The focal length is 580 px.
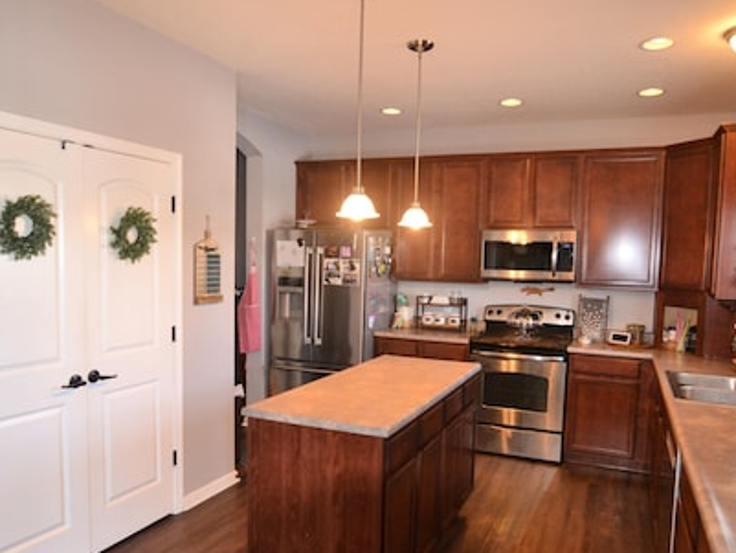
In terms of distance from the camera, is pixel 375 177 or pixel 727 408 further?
pixel 375 177

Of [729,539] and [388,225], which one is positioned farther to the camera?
[388,225]

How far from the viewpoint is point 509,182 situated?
4.82 metres

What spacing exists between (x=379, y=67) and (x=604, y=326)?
2.79 m

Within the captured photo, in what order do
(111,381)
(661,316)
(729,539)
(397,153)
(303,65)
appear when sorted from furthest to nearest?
(397,153)
(661,316)
(303,65)
(111,381)
(729,539)

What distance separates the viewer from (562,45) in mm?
3167

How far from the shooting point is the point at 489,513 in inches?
137

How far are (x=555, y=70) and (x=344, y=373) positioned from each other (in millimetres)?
2233

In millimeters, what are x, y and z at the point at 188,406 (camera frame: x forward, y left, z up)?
(3552, 1082, -792)

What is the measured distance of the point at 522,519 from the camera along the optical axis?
3.42 meters

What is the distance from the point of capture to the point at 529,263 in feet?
15.5

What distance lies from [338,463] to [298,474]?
19 centimetres

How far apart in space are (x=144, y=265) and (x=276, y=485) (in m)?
1.51

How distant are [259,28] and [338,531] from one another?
2480mm

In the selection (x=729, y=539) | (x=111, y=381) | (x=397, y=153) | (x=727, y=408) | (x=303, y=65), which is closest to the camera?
(x=729, y=539)

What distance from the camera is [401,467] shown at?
2.36 metres

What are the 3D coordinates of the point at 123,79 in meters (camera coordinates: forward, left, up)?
(3.08, 1.23, 0.99)

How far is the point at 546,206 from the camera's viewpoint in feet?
15.4

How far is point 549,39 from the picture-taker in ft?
10.2

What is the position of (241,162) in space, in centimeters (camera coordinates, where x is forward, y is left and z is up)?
(530, 111, 100)

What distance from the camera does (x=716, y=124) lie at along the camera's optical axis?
14.5 ft

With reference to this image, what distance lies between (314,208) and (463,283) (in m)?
1.54

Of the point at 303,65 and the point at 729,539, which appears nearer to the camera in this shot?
the point at 729,539
